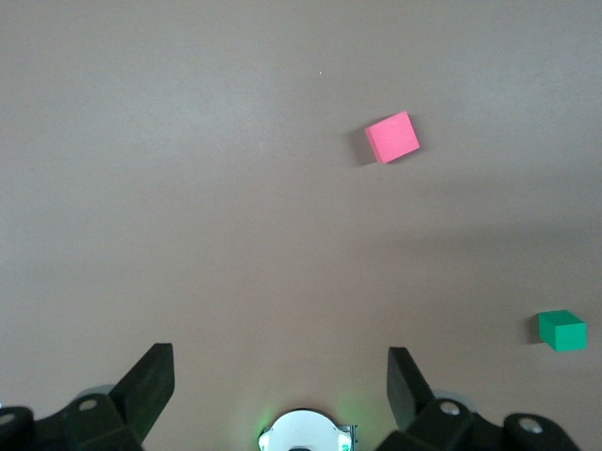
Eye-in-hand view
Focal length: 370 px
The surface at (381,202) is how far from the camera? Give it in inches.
24.8 inches.
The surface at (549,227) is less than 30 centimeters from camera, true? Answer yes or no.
No.
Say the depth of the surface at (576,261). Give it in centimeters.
63.5 centimeters.
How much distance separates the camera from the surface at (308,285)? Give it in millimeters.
672 millimeters.
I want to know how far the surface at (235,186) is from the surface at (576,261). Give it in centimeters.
61.2 centimeters.
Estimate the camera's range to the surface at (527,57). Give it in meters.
0.564 meters.
